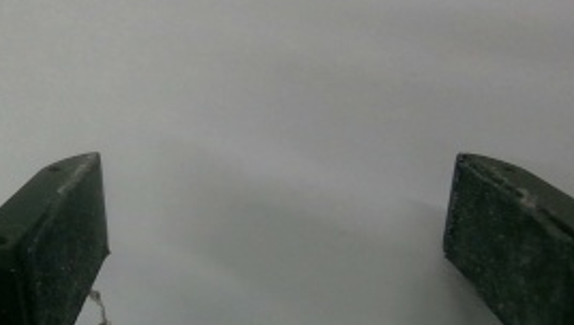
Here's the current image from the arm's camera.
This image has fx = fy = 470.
Between the surface at <204, 169> and the surface at <515, 302>, the more distant from the lens is the surface at <204, 169>.
Of the two, the surface at <58, 231> and the surface at <429, 193>, the farther is the surface at <429, 193>.
The z-distance from the camera to the surface at <296, 86> is 0.14 m.
